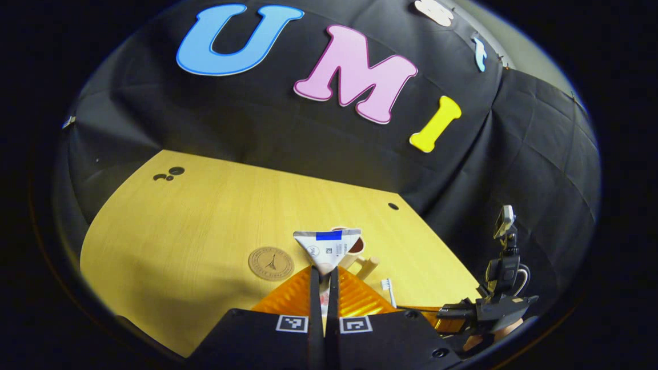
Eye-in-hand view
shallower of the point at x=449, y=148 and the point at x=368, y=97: The point at x=368, y=97.
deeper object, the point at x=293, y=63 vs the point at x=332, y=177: The point at x=332, y=177.
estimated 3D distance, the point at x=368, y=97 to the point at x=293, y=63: 25.7 centimetres.
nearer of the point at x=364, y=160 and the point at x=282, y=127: The point at x=282, y=127.
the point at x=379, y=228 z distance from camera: 54.8 centimetres.
